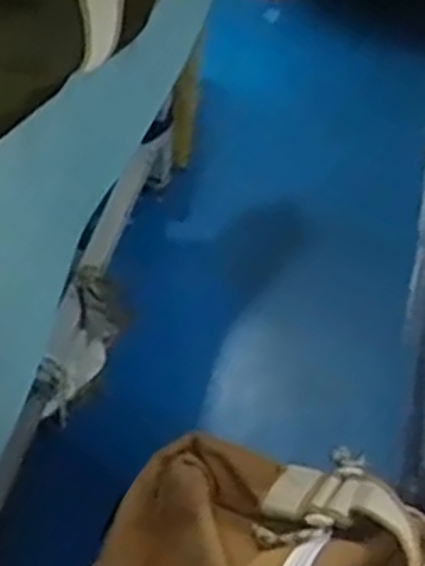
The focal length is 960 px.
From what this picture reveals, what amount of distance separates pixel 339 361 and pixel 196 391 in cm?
24.4

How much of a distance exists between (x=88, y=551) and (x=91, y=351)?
0.872 ft

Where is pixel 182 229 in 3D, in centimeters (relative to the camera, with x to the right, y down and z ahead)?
(-4.5, -7.8, 142.6)

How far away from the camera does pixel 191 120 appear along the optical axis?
1520 mm

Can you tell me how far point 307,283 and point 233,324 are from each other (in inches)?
5.63

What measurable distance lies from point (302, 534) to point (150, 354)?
0.831m

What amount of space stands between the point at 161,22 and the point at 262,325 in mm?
626

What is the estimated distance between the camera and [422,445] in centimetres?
144.4

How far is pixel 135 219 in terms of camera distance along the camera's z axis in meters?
1.455

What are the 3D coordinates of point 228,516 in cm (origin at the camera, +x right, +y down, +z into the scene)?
(1.1, 15.8, 64.3)

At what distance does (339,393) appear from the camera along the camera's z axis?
1.544 metres

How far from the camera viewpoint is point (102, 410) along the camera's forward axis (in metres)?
1.387

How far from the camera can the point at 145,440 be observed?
1401mm

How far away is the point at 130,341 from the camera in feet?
4.562

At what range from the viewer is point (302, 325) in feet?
5.035

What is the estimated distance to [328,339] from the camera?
153.5cm

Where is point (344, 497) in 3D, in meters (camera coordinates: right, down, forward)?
(0.081, 0.132, 0.592)

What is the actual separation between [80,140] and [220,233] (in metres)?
0.404
